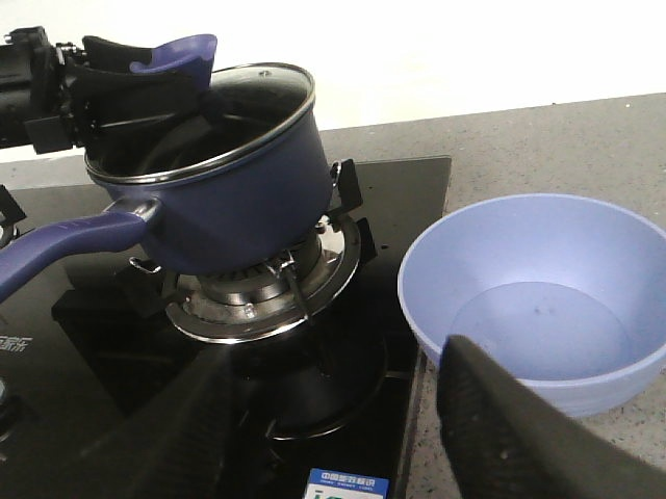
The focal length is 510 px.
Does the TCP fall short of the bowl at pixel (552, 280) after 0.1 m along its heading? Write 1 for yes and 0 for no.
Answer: 1
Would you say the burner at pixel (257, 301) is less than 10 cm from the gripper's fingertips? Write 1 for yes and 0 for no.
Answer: 0
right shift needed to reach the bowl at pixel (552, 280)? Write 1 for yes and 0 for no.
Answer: 1
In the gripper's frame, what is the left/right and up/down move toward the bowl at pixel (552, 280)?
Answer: right 0.145 m, down 0.075 m
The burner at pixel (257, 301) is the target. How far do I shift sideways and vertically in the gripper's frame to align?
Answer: left 0.060 m, down 0.117 m
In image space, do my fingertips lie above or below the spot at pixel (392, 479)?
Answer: above
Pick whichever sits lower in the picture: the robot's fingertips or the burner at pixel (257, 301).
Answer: the robot's fingertips
